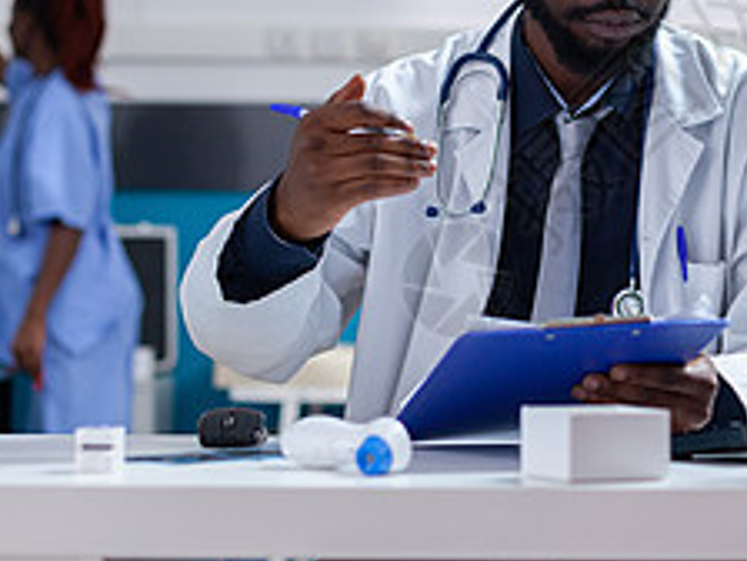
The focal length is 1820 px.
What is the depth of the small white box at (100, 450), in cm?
129.7
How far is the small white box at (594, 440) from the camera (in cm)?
123.6
